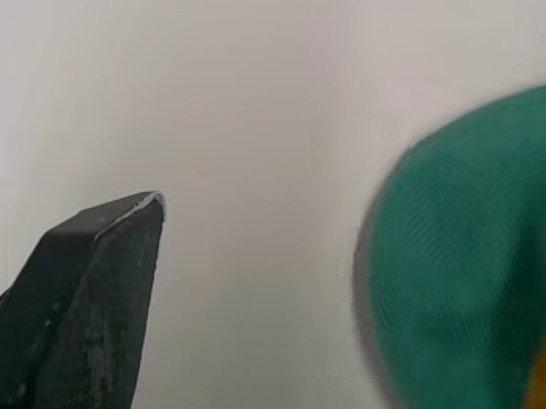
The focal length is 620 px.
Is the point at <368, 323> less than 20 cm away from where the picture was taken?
Yep

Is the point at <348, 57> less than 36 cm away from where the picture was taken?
Yep

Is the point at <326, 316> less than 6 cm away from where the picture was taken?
Nope

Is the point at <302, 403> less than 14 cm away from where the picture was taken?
Yep

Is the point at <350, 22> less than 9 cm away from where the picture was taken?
Nope

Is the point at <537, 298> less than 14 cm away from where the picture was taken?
Yep

